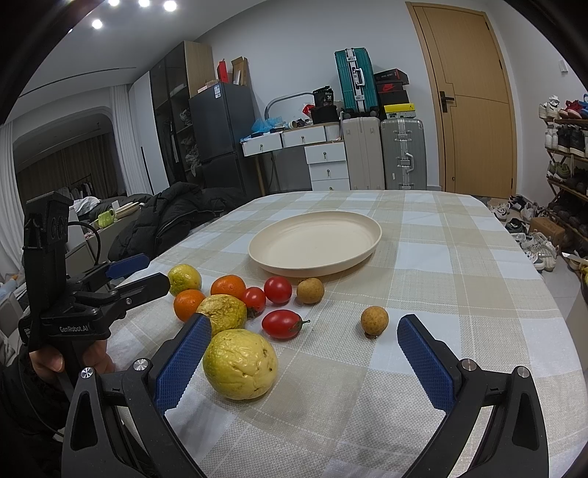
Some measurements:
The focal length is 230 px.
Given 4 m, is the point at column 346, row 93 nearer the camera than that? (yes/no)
Yes

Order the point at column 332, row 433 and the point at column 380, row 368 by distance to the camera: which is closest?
The point at column 332, row 433

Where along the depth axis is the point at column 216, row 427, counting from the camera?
0.12 m

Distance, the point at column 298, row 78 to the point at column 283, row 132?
1.08 m

